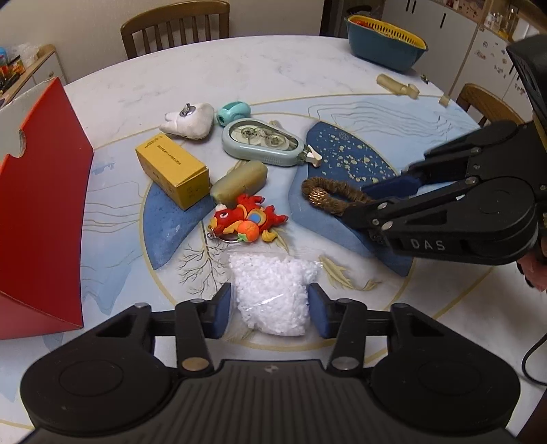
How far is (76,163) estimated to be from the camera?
7.61 inches

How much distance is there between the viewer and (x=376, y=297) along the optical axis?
0.172m

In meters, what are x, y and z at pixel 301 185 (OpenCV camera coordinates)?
(0.027, -0.037, 0.222)

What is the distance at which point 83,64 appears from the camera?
0.721m

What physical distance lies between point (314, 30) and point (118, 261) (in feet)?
4.595

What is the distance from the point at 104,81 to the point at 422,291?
0.561m

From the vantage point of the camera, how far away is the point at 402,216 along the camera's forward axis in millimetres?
131

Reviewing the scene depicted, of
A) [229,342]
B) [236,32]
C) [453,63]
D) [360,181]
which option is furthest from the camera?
[453,63]

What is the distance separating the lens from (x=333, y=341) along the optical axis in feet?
0.509

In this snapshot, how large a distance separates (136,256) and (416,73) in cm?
60.8

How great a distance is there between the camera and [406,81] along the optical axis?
0.381 meters

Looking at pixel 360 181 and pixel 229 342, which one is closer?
pixel 229 342

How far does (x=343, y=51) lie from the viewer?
1.396 ft

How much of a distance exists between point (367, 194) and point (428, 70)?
222.2cm

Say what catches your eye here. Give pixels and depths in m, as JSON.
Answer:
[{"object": "beige tube", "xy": [398, 85], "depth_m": 0.335}, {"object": "blue basket", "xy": [386, 43], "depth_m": 0.339}, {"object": "white tooth-shaped pouch", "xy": [188, 121], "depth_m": 0.232}, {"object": "teal tape dispenser", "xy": [263, 143], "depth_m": 0.231}, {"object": "yellow carton", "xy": [173, 169], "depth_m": 0.185}, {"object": "olive case", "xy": [239, 181], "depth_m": 0.195}]

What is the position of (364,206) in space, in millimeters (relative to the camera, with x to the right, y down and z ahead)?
(65, -15, 169)

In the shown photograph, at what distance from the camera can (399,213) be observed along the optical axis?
0.132m

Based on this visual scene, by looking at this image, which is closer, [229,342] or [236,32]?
[229,342]
